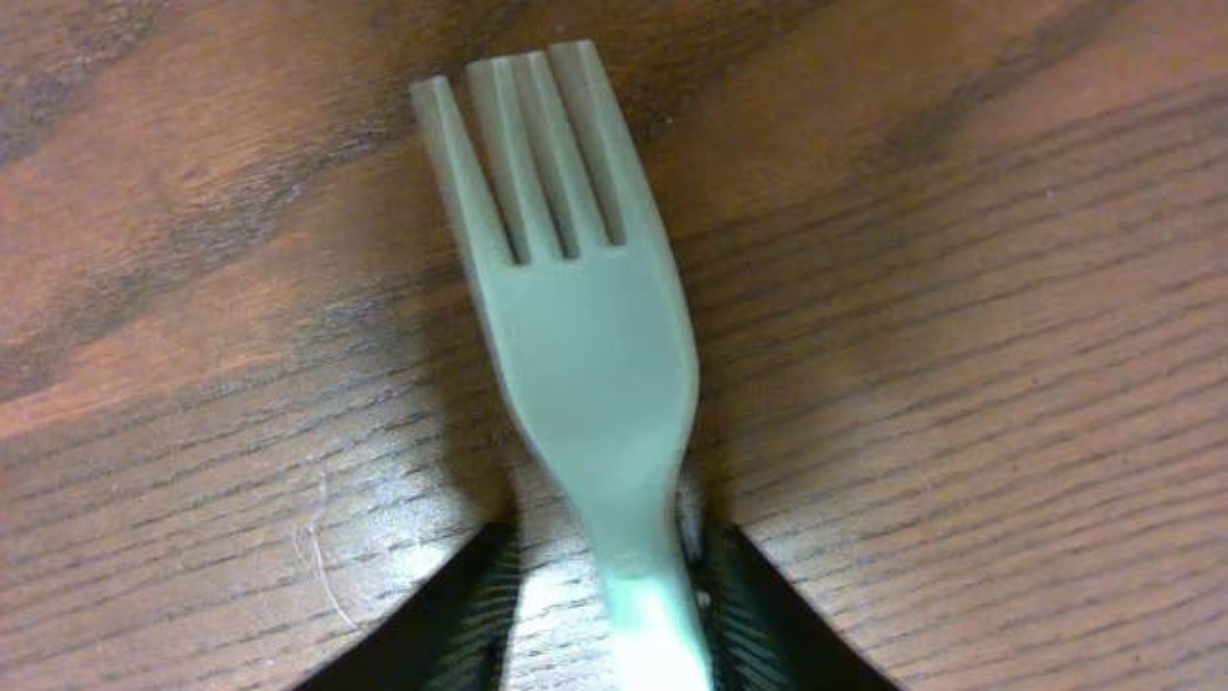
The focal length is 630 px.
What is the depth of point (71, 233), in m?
0.083
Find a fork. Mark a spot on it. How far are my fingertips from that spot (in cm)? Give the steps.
Where the fingertips would meet: pixel (607, 571), depth ~ 9.5 cm
Fork: pixel (568, 262), depth ~ 7.5 cm
Forward = object depth - fingertip depth = 7.5 - 9.5 = -2.0 cm
Right of the fingertips ~ -0.5 cm
Down from the fingertips ~ -4.5 cm
Distance = sqrt(forward**2 + right**2 + down**2) = sqrt((-2.0)**2 + (-0.5)**2 + (-4.5)**2) = 4.9 cm
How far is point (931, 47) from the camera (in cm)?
7.3
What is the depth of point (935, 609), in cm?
9.6
